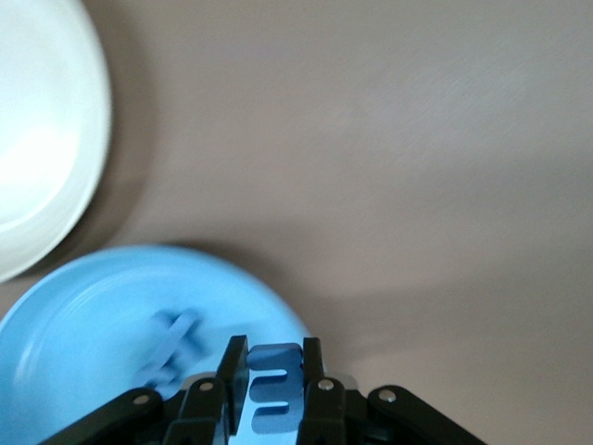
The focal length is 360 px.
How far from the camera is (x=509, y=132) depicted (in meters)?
0.211

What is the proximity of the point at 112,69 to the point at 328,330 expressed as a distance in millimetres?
203

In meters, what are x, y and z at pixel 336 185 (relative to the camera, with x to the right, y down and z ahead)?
(0.023, -0.023, 0.214)

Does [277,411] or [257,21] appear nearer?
[277,411]

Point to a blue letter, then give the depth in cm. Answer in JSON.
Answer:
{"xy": [276, 390], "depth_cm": 14.0}

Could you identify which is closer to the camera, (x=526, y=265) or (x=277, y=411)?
(x=277, y=411)

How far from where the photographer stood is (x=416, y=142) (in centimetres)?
21.2

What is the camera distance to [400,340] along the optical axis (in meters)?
0.224

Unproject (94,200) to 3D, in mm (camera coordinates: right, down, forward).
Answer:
(-123, -14, 215)

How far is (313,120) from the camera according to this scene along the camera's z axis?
211 mm

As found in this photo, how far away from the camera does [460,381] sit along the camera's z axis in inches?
8.94

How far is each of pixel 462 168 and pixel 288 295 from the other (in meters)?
0.130

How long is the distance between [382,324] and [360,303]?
0.019 meters

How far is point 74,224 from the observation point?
0.709 feet

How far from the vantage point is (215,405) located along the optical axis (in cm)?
10.6

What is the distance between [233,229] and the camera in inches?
8.56

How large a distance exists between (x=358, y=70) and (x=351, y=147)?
0.146 feet

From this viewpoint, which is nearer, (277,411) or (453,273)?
(277,411)
